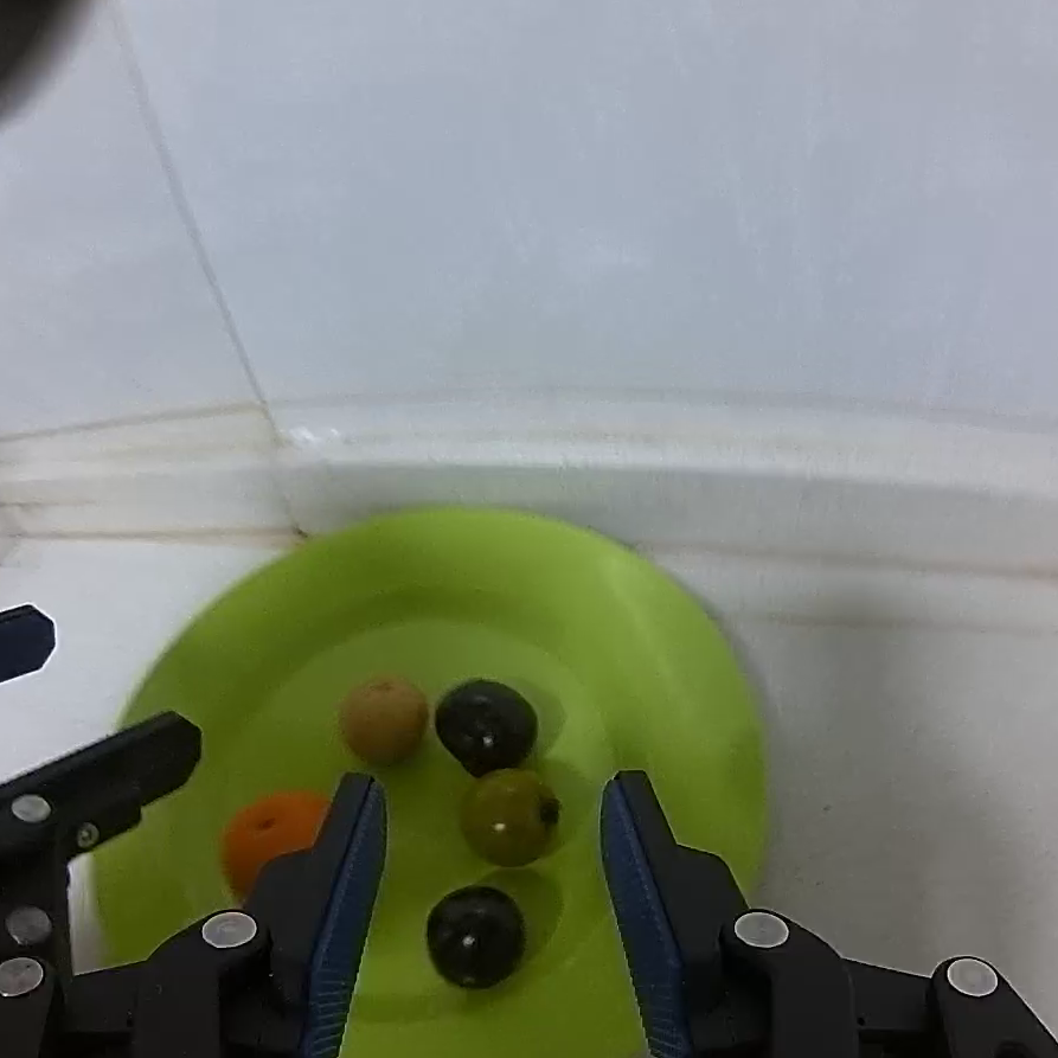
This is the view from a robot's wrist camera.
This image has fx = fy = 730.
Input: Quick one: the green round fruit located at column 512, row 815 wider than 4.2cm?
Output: No
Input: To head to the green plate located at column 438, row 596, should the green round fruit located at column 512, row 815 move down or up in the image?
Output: Up
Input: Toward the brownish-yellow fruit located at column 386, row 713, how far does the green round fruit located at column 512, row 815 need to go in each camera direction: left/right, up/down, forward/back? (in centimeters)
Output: 3.8cm to the left, 2.2cm up and 3.5cm forward
